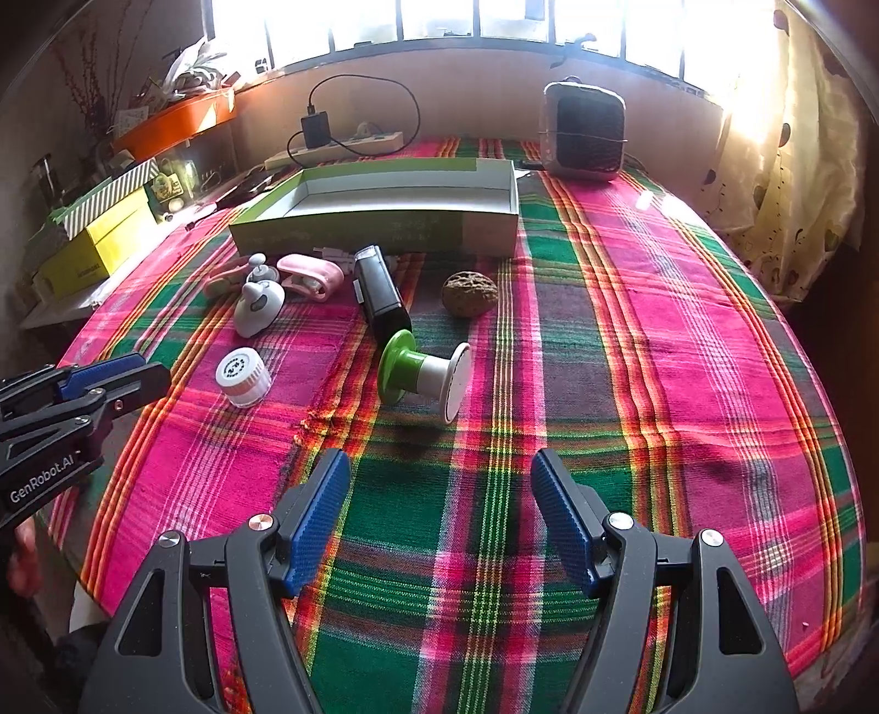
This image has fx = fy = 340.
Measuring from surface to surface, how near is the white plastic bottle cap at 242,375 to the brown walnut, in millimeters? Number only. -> 100
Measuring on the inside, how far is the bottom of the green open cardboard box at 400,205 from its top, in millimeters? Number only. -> 33
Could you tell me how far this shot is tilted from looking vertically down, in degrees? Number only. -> 43
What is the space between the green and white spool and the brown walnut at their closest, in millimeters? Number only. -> 41
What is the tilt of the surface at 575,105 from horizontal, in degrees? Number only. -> 79
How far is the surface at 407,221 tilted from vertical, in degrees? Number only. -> 0
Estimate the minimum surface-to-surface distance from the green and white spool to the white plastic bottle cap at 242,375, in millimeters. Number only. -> 66
